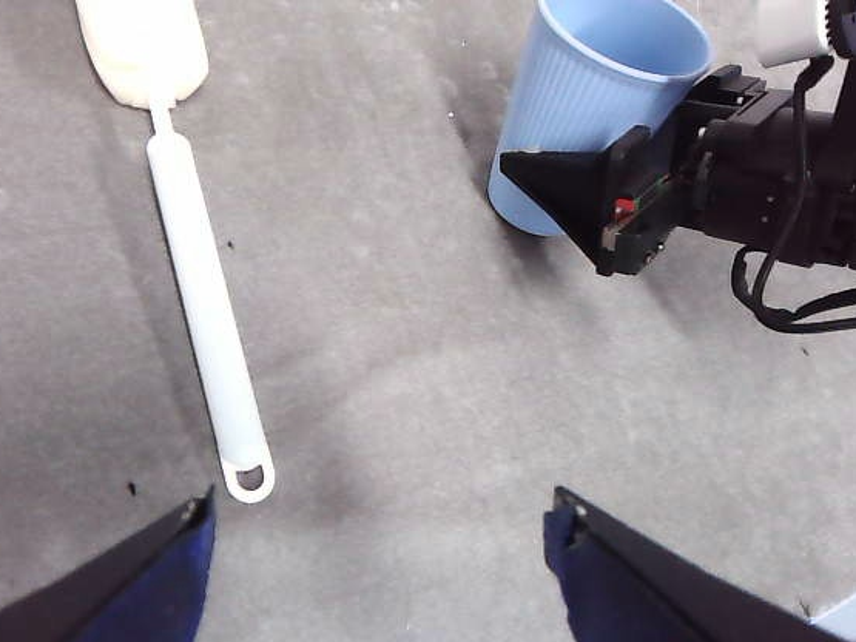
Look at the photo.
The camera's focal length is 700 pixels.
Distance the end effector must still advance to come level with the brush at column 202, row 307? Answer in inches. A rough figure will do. approx. 6 in
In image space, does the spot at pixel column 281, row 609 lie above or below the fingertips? below
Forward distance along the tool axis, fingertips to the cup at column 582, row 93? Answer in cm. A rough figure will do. approx. 22 cm
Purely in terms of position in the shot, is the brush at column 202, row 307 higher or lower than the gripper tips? higher
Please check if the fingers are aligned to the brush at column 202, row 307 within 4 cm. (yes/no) no
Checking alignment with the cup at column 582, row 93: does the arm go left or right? right
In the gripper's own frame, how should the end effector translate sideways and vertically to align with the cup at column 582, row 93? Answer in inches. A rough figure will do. 3 in to the right; 3 in up
